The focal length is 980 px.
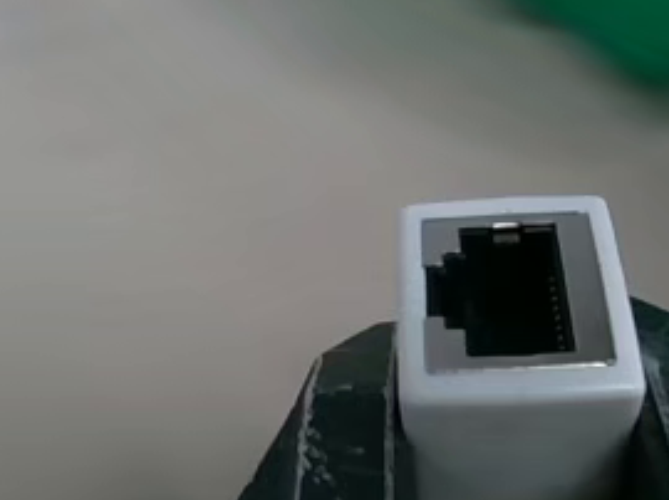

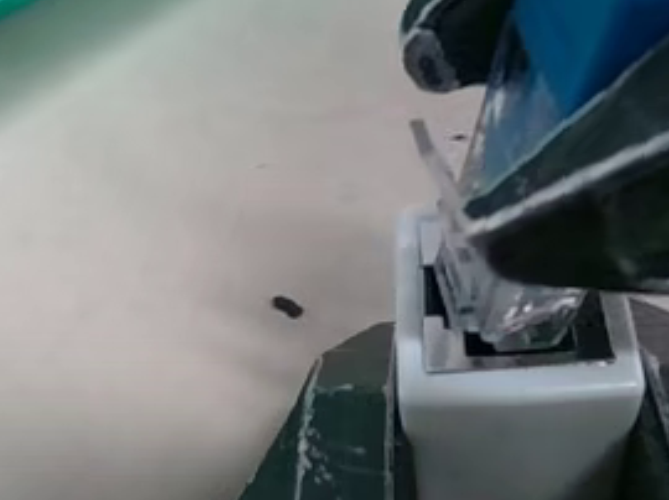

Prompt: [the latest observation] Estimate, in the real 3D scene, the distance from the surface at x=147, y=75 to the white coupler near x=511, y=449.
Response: 8.7 cm

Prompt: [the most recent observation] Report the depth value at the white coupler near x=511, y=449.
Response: 7.2 cm

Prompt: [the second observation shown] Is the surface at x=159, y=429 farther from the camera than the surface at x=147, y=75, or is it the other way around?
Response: the surface at x=147, y=75

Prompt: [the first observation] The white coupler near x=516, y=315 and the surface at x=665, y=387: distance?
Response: 1.4 cm

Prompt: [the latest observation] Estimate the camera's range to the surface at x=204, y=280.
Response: 11.3 cm

